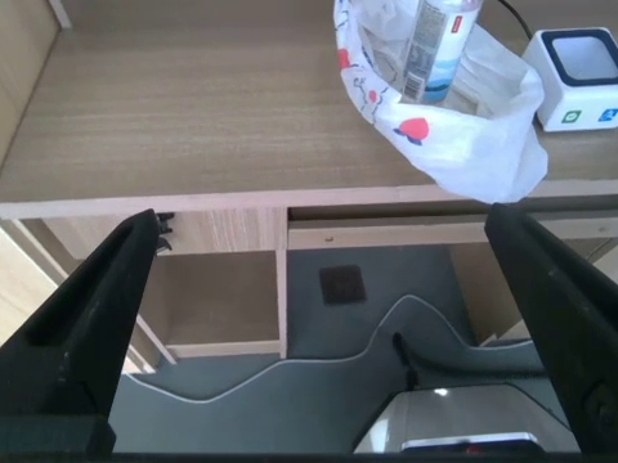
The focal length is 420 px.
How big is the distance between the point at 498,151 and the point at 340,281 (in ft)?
2.531

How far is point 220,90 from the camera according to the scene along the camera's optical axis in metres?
0.525

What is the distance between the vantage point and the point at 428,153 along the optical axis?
0.398 m

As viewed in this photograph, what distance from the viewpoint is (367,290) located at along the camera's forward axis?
1.130 meters

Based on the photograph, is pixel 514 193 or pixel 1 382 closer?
pixel 1 382

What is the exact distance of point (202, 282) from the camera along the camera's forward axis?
990 millimetres

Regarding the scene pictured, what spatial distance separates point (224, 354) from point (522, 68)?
2.638 feet

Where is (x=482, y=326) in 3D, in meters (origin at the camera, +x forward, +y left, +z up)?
(1.037, -0.407, -0.225)

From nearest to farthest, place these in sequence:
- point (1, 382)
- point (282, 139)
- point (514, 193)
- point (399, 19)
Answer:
point (1, 382) → point (514, 193) → point (282, 139) → point (399, 19)

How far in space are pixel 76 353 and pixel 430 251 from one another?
1.191 m

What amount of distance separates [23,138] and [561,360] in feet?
1.782

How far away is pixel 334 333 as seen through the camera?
1.063 meters

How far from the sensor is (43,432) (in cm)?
6.1

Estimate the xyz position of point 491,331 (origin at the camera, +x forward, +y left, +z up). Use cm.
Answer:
(99.6, -41.1, -22.8)

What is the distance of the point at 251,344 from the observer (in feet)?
3.051

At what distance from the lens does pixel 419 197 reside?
472 mm

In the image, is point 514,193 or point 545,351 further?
point 514,193

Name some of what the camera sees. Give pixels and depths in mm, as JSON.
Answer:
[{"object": "bag", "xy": [474, 122], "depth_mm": 386}]
